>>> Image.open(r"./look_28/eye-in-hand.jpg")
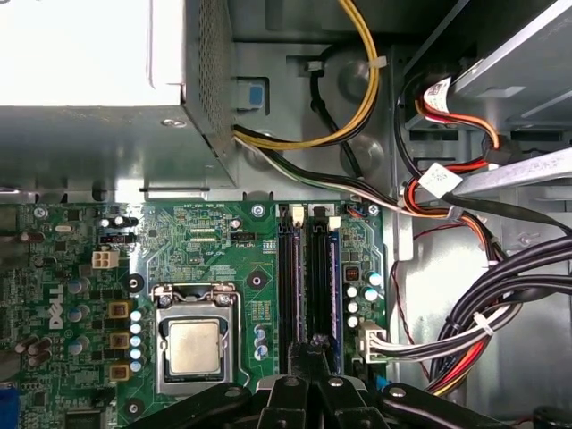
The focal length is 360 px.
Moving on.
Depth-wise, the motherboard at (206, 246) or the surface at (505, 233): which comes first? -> The surface at (505, 233) is in front.
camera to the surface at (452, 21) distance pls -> I'd say 172 mm.
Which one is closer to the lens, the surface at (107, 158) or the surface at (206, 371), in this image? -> I'd say the surface at (107, 158).
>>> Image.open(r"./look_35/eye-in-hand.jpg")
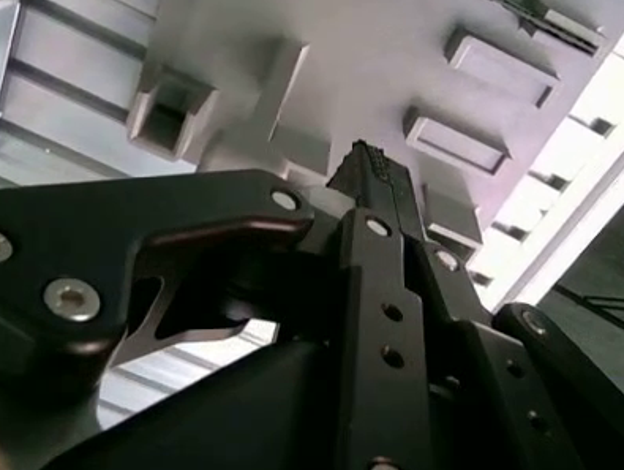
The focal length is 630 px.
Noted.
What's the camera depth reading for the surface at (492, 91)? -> The camera is 325 mm from the surface at (492, 91).
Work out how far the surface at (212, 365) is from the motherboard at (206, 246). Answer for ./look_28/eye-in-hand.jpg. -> ~71 mm
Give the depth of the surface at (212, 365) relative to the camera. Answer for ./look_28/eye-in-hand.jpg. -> About 211 mm.
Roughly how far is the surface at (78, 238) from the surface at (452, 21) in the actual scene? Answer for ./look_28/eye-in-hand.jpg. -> approx 240 mm
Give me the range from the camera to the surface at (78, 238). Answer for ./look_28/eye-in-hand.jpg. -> Depth: 216 mm.
